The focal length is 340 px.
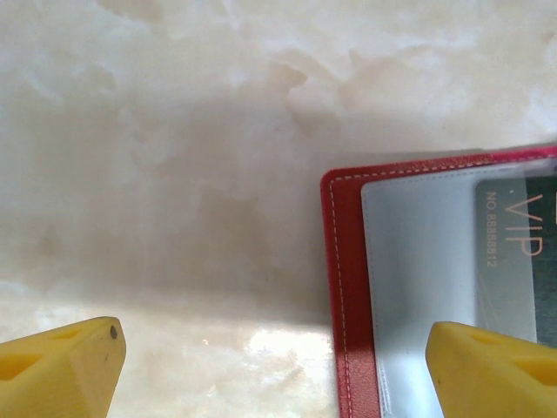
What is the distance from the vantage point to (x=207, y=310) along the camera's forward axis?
5.05 inches

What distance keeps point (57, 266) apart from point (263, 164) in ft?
0.293

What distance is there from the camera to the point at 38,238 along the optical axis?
131mm

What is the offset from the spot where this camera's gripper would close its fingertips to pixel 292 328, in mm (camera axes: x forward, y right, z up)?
(32, 7, -9)

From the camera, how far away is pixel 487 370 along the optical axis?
0.226 ft

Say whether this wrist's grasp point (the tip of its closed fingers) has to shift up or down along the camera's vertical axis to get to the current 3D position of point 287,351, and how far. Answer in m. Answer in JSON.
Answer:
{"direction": "down", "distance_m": 0.018}

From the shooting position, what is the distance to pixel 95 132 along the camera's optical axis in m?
0.126

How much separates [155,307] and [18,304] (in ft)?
0.185

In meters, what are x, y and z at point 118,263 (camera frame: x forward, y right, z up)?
(0.130, -0.058, -0.020)

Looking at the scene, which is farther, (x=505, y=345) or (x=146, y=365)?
(x=146, y=365)

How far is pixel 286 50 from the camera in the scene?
11.8 centimetres

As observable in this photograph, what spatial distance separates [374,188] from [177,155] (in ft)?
0.233

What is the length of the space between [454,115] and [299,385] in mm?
111

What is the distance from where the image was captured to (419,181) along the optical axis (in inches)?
4.60

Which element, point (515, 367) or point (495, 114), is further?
point (495, 114)

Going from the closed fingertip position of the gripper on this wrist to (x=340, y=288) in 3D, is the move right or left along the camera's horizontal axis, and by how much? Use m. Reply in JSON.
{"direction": "right", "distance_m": 0.023}

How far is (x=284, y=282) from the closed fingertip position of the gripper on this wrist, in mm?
32

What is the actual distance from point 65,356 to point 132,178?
7.1 centimetres

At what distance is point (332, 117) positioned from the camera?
0.389 feet

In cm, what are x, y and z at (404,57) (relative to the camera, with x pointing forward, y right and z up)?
(11.5, 4.4, 5.2)

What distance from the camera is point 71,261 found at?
0.131 meters

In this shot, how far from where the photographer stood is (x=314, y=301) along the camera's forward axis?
124mm

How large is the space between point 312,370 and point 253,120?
0.094m

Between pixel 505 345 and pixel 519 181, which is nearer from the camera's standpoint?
pixel 505 345

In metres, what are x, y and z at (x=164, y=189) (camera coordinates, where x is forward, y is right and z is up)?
(0.126, -0.040, 0.008)
